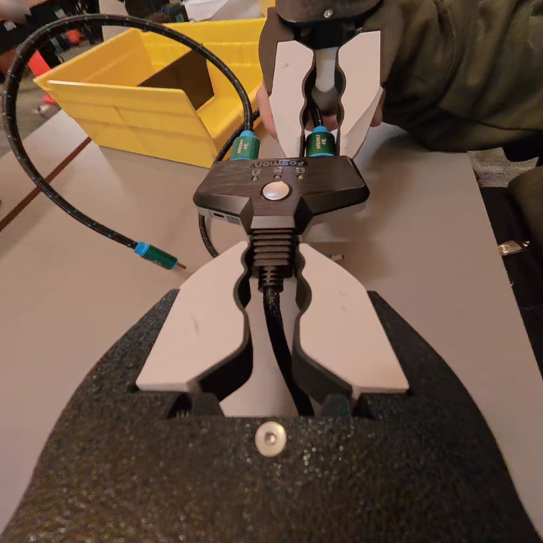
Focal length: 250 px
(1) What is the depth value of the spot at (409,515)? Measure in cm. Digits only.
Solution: 4.1
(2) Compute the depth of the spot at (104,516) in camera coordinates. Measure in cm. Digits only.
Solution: 4.1
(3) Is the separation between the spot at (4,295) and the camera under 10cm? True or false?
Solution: False
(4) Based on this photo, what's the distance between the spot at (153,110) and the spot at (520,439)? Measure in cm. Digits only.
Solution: 43.1
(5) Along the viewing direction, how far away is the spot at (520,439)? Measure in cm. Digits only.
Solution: 14.9
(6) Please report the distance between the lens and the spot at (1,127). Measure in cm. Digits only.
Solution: 246.7
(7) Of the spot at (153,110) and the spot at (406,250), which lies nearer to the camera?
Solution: spot at (406,250)
